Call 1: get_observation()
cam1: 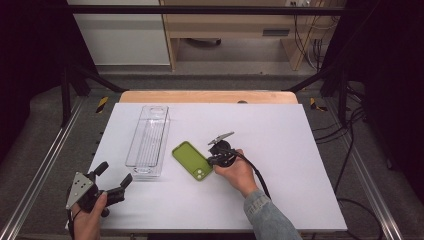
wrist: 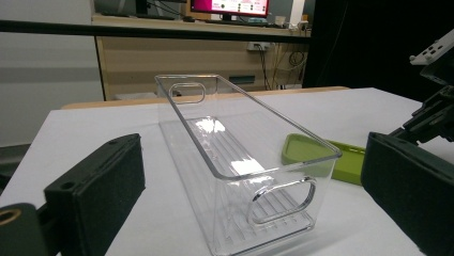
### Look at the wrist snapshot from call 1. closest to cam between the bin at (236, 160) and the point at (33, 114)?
Should be the bin at (236, 160).

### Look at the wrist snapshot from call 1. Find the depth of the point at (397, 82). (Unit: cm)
I'd say 133.1 cm.

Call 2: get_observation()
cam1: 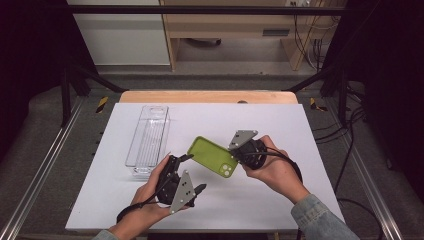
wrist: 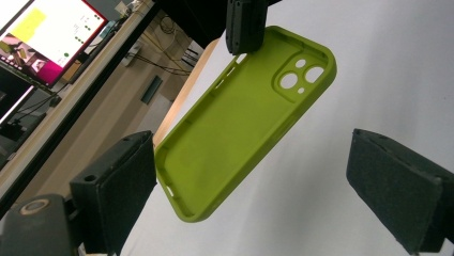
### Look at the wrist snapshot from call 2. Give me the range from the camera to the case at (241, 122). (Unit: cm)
I'd say 17.9 cm.

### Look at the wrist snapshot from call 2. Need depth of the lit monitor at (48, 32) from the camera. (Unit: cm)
Maybe 146.7 cm.

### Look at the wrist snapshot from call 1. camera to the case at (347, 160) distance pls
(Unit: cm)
About 29.9 cm from the camera.

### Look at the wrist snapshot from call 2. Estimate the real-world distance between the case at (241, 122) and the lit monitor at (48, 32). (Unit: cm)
That's roughly 182.9 cm.

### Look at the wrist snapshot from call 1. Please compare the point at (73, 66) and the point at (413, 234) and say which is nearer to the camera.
Looks like the point at (413, 234).

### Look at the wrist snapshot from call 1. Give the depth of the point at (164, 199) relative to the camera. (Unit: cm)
It's roughly 22.4 cm from the lens.

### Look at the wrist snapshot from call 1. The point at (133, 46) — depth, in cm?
Approximately 133.1 cm.

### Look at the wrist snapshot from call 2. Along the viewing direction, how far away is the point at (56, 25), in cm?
Maybe 148.4 cm.

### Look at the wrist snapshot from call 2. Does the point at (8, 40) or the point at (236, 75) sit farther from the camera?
The point at (8, 40) lies farther out.

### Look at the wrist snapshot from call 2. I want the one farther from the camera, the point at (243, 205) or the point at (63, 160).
The point at (63, 160).

